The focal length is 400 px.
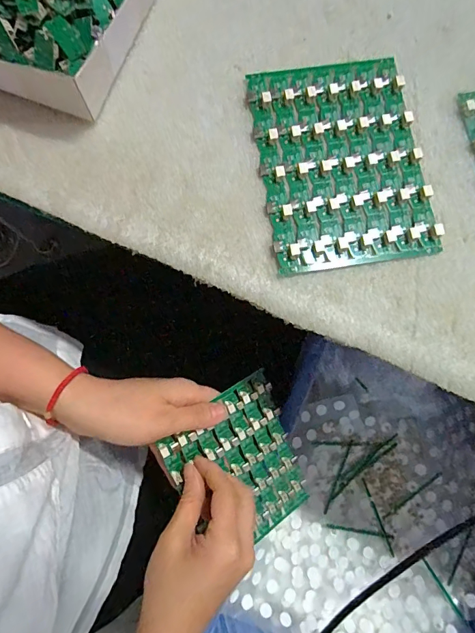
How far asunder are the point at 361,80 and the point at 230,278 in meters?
0.182

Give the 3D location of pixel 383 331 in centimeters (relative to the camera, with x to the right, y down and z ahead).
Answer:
(10.0, 1.0, 27.6)

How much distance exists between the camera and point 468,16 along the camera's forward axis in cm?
31.8

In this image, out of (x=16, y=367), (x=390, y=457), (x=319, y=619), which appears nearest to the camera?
(x=16, y=367)

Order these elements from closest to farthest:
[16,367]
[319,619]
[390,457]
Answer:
[16,367], [319,619], [390,457]

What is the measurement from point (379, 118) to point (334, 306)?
14.8cm

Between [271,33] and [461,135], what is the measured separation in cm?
16.8

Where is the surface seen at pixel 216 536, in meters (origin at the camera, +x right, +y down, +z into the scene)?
(-0.016, 0.159, 0.293)

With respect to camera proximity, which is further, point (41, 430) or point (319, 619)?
point (319, 619)

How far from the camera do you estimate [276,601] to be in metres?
0.550

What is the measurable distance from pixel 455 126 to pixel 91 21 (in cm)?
28.2

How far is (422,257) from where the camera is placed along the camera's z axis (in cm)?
28.2

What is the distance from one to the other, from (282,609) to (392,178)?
21.99 inches

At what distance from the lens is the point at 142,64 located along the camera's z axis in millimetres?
311

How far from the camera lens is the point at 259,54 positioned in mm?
313

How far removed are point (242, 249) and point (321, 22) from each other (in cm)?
19.9

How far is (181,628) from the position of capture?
279 millimetres

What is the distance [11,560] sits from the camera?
0.703 ft

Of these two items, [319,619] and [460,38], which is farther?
[319,619]

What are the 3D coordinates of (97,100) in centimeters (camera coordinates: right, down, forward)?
(-10.1, -15.6, 28.8)

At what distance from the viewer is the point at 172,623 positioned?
0.280 meters

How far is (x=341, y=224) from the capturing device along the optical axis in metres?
0.285

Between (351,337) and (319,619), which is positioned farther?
(319,619)
